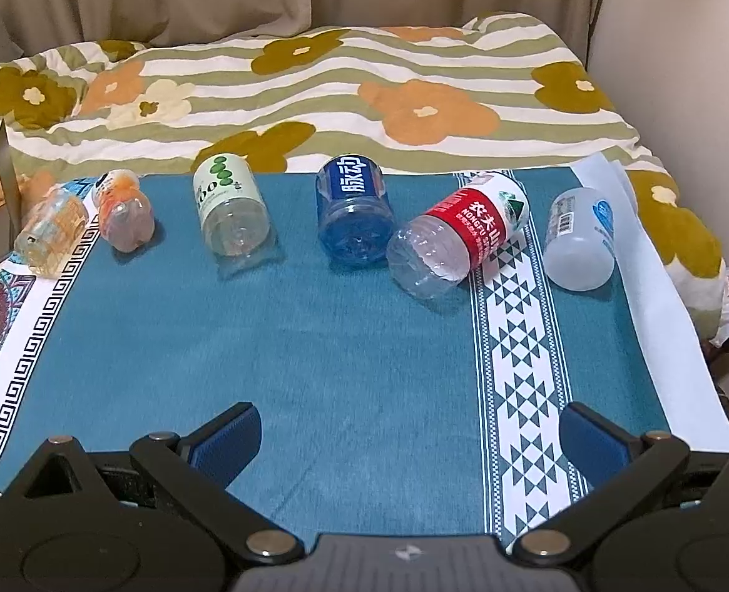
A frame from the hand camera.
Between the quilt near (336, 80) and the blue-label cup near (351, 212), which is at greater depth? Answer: quilt
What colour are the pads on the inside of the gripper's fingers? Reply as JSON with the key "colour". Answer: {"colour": "blue"}
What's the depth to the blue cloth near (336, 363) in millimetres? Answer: 344
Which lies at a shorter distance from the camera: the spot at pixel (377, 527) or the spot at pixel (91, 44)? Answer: spot at pixel (377, 527)
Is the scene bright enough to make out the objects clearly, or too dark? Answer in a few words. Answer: Bright enough to see clearly
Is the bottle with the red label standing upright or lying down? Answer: The bottle with the red label is lying down on its side.
